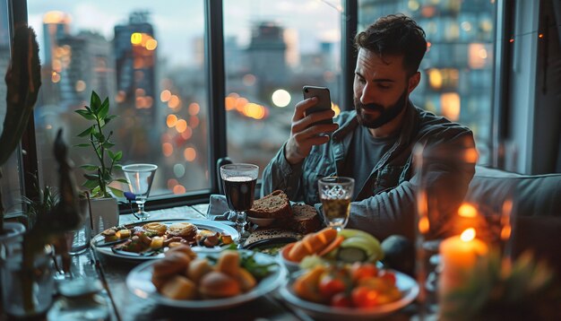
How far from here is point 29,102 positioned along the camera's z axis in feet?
4.29

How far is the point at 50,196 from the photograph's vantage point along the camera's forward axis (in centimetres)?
165

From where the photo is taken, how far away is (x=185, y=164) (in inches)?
97.7

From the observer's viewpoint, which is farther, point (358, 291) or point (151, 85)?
point (151, 85)

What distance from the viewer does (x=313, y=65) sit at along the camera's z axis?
2676 mm

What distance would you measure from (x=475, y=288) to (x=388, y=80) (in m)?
1.22

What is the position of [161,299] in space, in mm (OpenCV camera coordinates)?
(-225, 263, 1040)

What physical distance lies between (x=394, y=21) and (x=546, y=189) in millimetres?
836

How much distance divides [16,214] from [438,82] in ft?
7.42

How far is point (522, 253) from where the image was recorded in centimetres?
138

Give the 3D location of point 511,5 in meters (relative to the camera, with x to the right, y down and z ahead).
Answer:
(1.22, -0.82, 2.90)

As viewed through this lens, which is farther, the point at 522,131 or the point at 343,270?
the point at 522,131

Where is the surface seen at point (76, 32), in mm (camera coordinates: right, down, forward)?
(-802, -503, 2156)

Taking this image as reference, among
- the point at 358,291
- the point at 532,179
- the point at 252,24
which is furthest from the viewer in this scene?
the point at 252,24

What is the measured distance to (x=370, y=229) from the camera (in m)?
1.62

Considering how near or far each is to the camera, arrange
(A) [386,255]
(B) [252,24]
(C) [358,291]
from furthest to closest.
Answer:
(B) [252,24], (A) [386,255], (C) [358,291]

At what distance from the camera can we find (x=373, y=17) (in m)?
2.72

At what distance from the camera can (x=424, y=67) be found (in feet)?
9.77

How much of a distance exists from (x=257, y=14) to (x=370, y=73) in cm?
76

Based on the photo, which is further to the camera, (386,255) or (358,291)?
(386,255)

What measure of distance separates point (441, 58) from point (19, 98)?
2351 mm

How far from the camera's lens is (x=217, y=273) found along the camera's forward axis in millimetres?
1060

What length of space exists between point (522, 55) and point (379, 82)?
1.30 m
